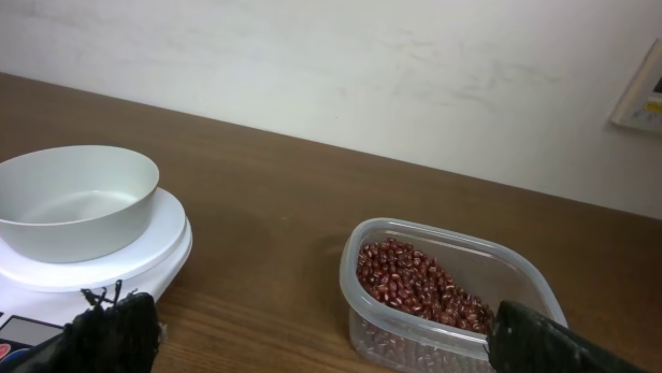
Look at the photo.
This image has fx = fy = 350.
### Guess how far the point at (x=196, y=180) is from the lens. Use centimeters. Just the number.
45.9

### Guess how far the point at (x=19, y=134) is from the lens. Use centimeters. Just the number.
49.2

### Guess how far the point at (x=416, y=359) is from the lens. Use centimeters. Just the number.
25.4

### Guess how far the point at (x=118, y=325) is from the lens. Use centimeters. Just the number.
7.6

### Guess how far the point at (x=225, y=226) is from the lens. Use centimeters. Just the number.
38.3

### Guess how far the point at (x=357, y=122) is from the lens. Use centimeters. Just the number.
61.8

